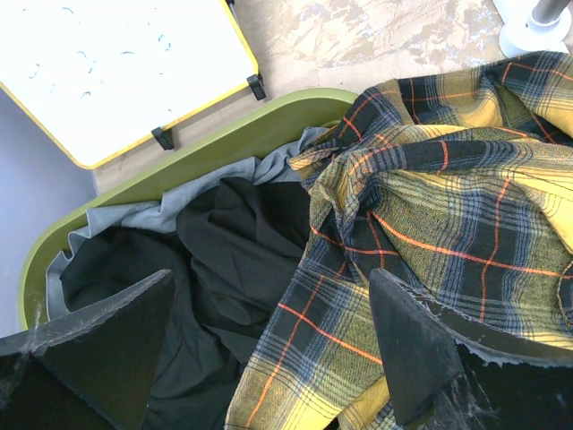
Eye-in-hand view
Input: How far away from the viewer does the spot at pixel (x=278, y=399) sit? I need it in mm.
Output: 235 mm
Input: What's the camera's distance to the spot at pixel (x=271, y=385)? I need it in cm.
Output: 23.9 cm
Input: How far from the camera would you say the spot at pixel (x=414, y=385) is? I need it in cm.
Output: 9.6 cm
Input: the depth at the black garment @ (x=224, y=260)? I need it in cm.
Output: 28.7 cm
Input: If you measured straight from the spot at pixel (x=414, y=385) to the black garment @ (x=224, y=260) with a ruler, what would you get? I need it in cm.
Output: 21.1 cm
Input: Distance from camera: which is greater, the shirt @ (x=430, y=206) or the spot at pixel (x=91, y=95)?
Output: the spot at pixel (x=91, y=95)
